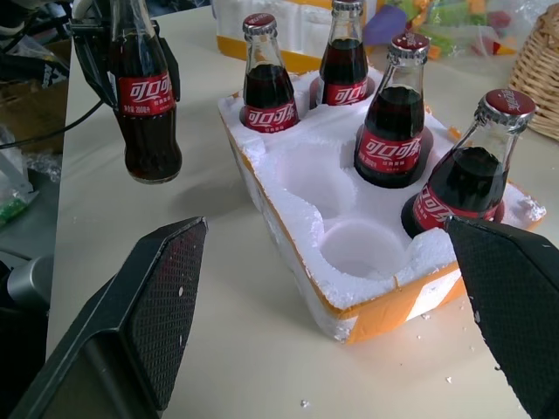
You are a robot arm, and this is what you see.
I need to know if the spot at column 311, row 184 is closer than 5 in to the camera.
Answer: no
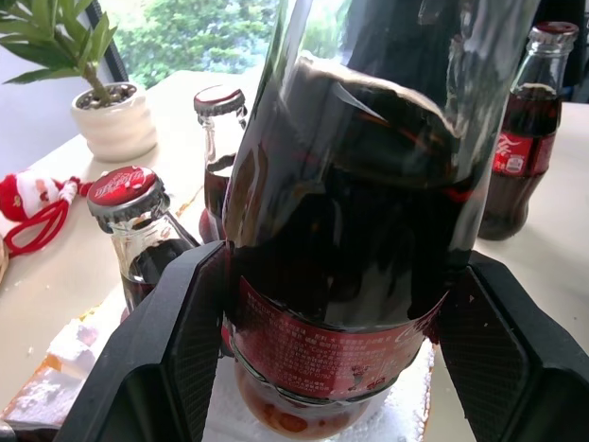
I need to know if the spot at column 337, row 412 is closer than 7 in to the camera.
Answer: yes
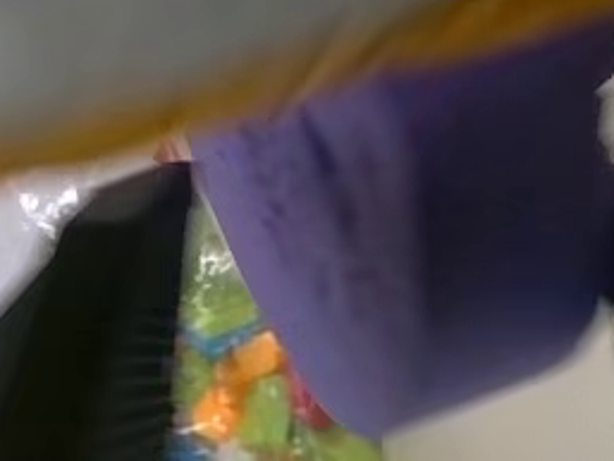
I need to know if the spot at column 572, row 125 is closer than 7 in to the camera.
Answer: yes
